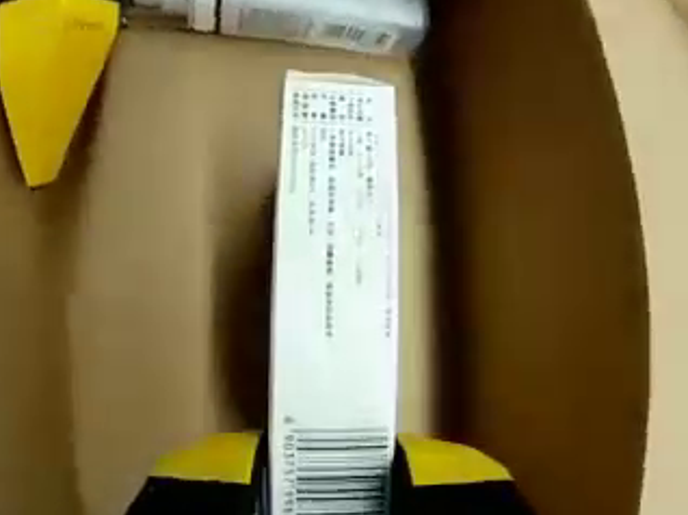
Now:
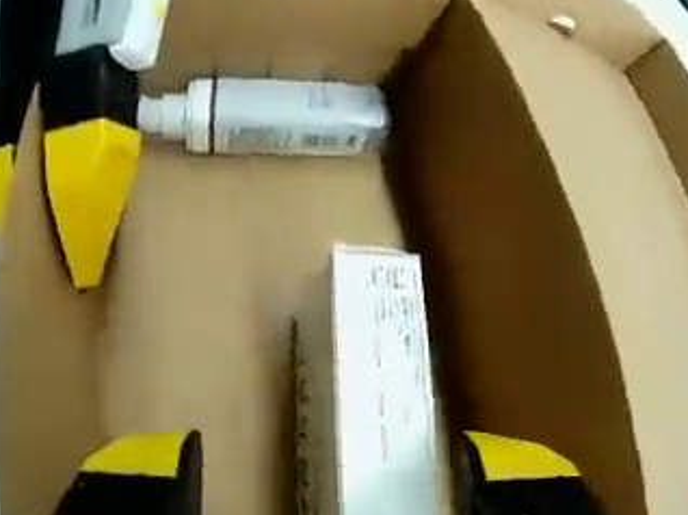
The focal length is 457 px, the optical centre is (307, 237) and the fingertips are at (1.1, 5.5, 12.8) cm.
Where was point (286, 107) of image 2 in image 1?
out of view
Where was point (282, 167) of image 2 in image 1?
[297, 59]
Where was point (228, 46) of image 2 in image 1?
out of view
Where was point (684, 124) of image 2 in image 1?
out of view
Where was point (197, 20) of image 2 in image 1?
out of view
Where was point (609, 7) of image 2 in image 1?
out of view
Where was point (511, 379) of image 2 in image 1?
[525, 329]
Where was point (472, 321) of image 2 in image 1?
[493, 259]
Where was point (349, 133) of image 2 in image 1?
[380, 29]
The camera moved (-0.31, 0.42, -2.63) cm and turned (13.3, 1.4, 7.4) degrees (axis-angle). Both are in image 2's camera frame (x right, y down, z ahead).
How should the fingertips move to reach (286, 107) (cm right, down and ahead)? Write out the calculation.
In image 1: out of view, so can't triangulate
Depth by eye ≈ 19.6 cm
Right of the camera ≈ -0.9 cm
Down from the camera ≈ -5.8 cm
Offset = (right, down, depth) - fingertips = (-0.9, -5.8, 19.6) - (1.1, 5.5, 12.8) = (-2.0, -11.3, 6.8) cm
If I closed now, would that point be between the fingertips? no
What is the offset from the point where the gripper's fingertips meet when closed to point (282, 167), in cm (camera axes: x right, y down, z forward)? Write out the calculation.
In image 1: (297, 59)
Lens distortion: too large to triangulate
Depth by eye ≈ 21.2 cm
Right of the camera = (x - centre x) * depth / focal length = (282 - 307) * 21.2 / 457 = -1.2 cm
Down from the camera = (y - centre y) * depth / focal length = (167 - 237) * 21.2 / 457 = -3.2 cm
Offset = (right, down, depth) - fingertips = (-1.2, -3.2, 21.2) - (1.1, 5.5, 12.8) = (-2.3, -8.7, 8.4) cm
If I closed now, would that point be between the fingertips? no
